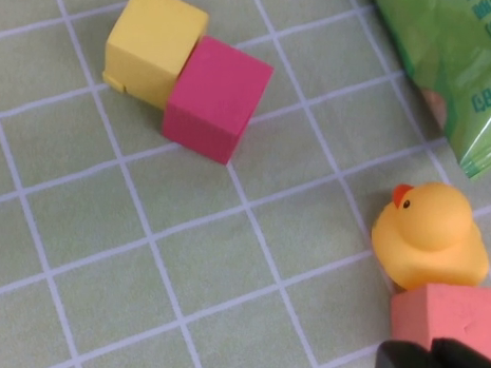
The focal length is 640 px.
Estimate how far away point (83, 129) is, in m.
0.313
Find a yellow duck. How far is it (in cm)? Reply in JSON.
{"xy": [426, 234], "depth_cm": 27.2}
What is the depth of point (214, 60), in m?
0.287
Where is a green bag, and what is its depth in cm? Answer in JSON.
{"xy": [449, 15], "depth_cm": 29.9}
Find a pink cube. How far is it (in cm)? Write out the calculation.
Location: (216, 94)
Opposite edges: (190, 148), (238, 49)
Size in pixels = √((238 − 190)² + (148 − 49)²) = 110 px
True size ≈ 5.1 cm
Distance = focal length × true size / size in pixels = 640 × 5.1 / 110 = 29.7 cm
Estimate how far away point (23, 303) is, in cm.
28.6
